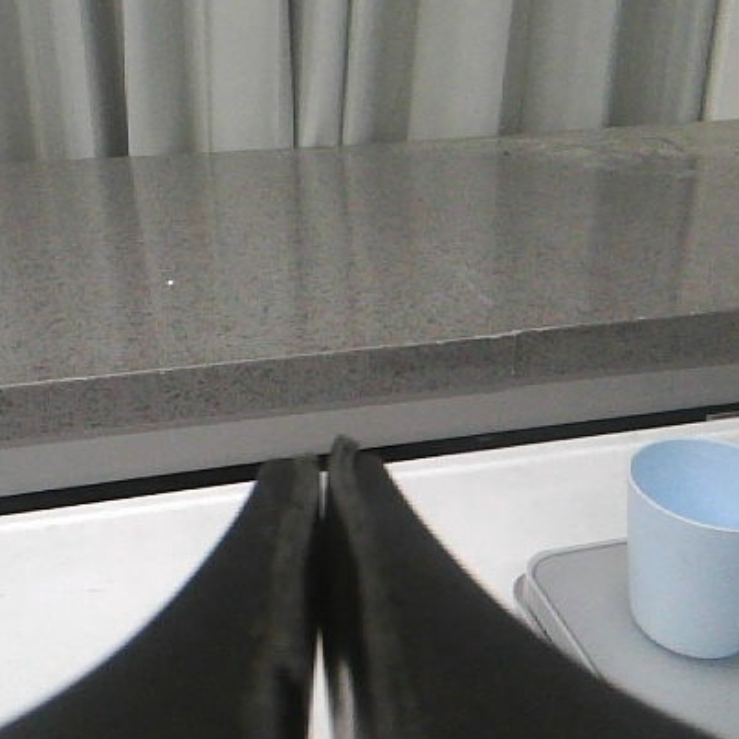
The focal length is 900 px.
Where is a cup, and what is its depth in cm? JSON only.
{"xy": [716, 508], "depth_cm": 44.7}
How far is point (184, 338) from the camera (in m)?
0.63
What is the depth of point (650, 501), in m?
0.41
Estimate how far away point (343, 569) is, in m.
0.10
